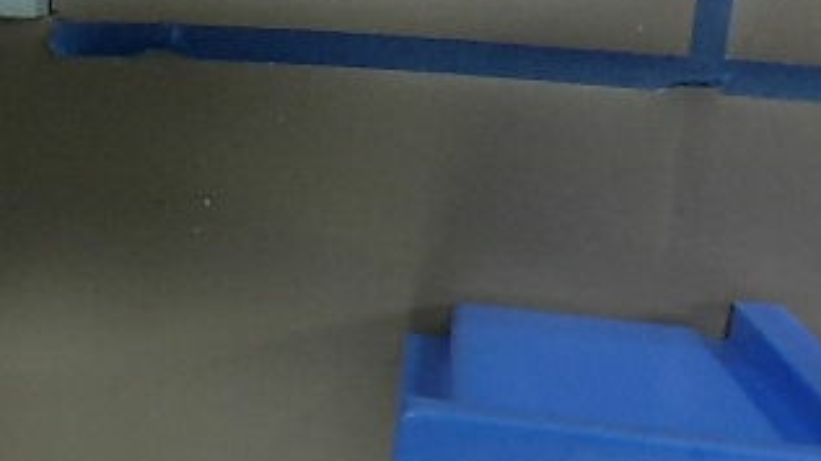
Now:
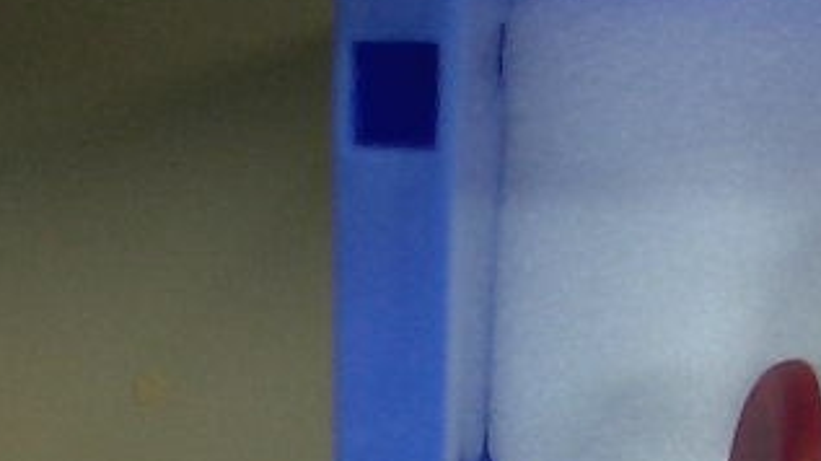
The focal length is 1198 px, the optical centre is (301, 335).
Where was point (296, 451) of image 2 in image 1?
out of view
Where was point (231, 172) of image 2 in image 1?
[250, 410]
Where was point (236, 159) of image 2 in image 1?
[254, 402]
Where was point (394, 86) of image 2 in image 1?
out of view
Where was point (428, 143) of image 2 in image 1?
out of view
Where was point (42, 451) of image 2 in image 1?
out of view
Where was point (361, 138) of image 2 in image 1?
out of view
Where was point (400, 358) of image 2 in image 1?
out of view
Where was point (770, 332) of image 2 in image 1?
out of view
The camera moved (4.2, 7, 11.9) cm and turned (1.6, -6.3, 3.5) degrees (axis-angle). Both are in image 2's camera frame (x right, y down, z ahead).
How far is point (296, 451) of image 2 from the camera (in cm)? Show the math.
Match in image 1: out of view, so can't triangulate
Depth by eye ≈ 27.5 cm
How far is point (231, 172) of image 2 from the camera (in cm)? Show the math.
Match in image 1: (250, 410)
Lens distortion: small
With the camera's turn undone = (250, 410) rotated by (-1.6, 6.3, -3.5) degrees = (388, 443)
Shift in y = 443 - 172 = 271 px
Pixels from centre = 443 - 335 = 108 px
Depth = (focal length × move down - pixels from centre × move ahead) / shift = (1198 × 7 - 108 × 11.9) / 271 = (8386 - 1285.2) / 271 = 7100.8 / 271 = 26.2 cm
